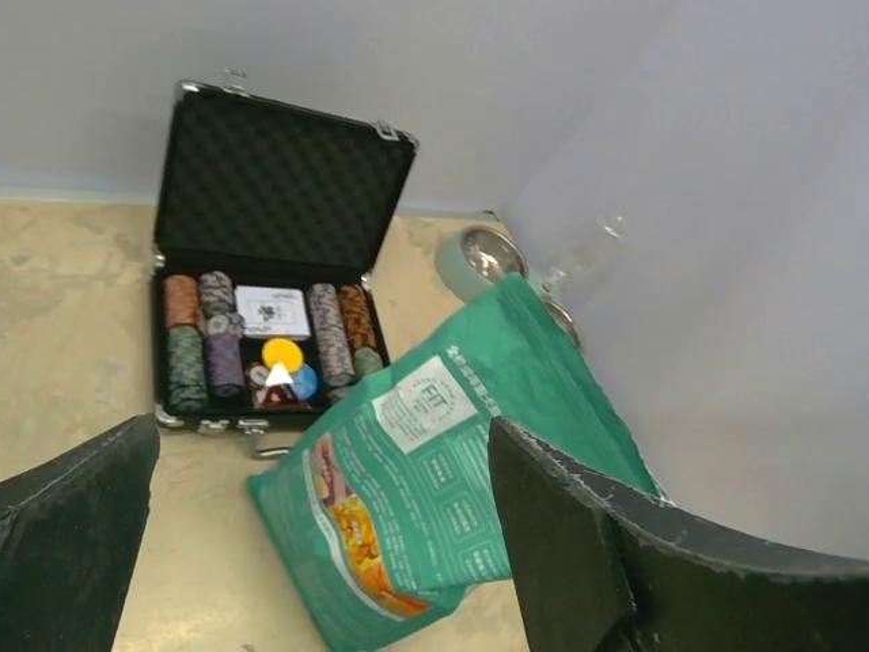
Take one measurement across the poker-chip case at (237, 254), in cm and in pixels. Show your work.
Actual size ≈ 29.3 cm
Edges: (153, 244), (370, 272)
Size in the image = sqrt((370 - 153)^2 + (272 - 244)^2) = 219 px
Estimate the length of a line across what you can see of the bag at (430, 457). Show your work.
Actual size ≈ 17.6 cm
Edges: (381, 371), (501, 579)
Size in the image = sqrt((501 - 381)^2 + (579 - 371)^2) = 240 px
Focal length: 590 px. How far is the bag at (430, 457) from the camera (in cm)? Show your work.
Distance = focal length * actual size / size in the image = 590 * 17.6 / 240 = 43.3 cm
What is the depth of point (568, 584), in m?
0.093
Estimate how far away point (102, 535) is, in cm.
11.1
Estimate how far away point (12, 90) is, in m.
0.633
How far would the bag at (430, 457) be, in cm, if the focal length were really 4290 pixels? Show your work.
Distance = focal length * actual size / size in the image = 4290 * 17.6 / 240 = 314.6 cm
